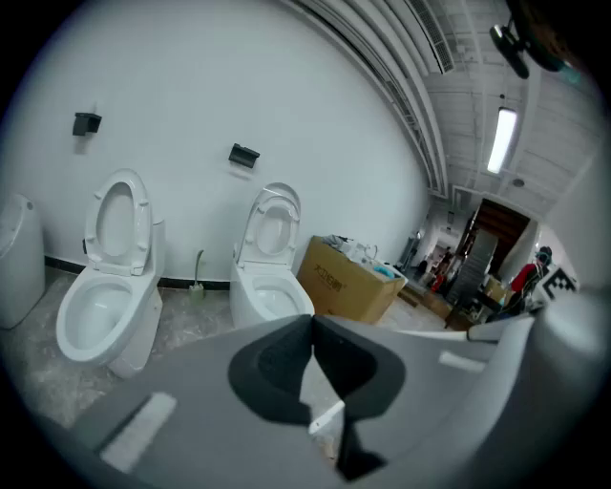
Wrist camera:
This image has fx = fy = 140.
Seen from the camera, the spot at column 279, row 264 lies at a depth of 98.2 centimetres.
Depth-wise, of the spot at column 297, row 293 and the spot at column 406, row 214, the nearer is the spot at column 297, row 293.
Checking the spot at column 409, row 224 against the spot at column 206, row 327, the one with less depth is the spot at column 206, row 327.
